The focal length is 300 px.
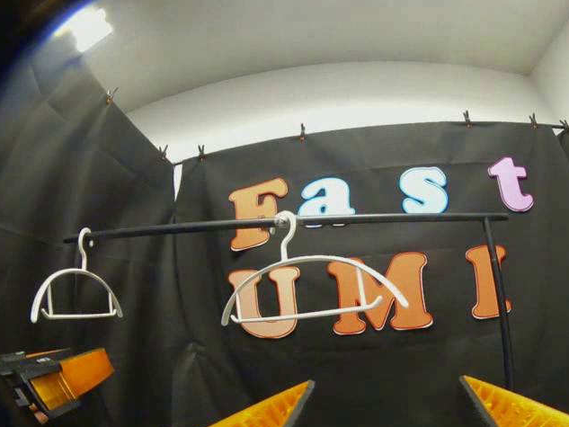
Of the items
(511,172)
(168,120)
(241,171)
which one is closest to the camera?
(511,172)

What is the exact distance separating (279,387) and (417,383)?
0.56 m

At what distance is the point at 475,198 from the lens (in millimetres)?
1017

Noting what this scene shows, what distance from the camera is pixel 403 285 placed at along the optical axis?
99.0 centimetres

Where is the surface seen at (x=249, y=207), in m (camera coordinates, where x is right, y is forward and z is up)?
(-0.165, 1.336, 0.035)

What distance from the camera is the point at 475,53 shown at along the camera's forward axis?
5.611 ft

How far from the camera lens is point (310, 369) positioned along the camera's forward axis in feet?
3.18

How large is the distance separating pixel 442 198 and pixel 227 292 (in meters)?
1.05

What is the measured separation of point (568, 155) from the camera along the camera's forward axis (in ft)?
3.12

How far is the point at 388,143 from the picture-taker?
4.117ft

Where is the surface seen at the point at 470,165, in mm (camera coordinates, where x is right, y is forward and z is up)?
(803, 1075, 273)

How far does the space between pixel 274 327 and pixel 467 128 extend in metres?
1.38

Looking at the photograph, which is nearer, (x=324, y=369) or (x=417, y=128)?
(x=324, y=369)

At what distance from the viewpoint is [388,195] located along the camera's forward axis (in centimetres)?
115.4

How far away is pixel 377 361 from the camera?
889 millimetres

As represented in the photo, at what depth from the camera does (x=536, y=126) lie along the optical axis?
103.3cm

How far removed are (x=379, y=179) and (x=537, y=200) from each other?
74.9 centimetres

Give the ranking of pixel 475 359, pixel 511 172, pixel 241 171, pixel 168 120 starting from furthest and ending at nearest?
pixel 168 120 → pixel 241 171 → pixel 511 172 → pixel 475 359

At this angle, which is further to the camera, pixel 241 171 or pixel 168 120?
pixel 168 120

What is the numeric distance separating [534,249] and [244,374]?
4.665 ft

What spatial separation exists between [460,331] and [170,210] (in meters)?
1.41

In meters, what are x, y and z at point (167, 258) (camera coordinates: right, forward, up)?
(-0.539, 1.211, -0.200)
